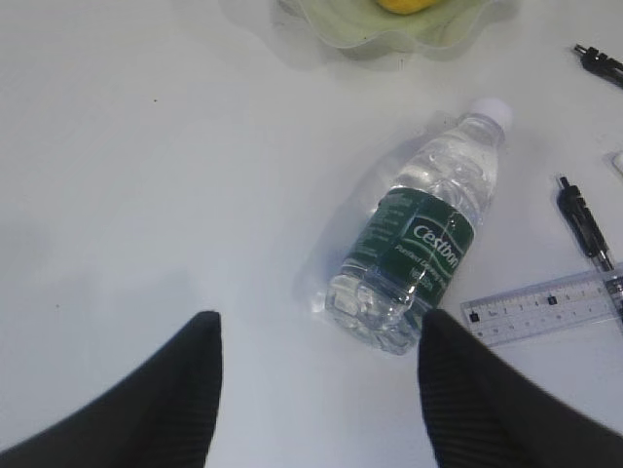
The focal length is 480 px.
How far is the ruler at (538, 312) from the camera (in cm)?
30.0
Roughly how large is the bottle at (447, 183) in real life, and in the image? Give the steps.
True size ≈ 18.0 cm
Opposite edges: (358, 337), (497, 99)
Apparent size = √((497 − 358)² + (337 − 99)²) = 276 px
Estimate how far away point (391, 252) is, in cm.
26.5
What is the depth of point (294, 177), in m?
0.346
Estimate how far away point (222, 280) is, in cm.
31.9
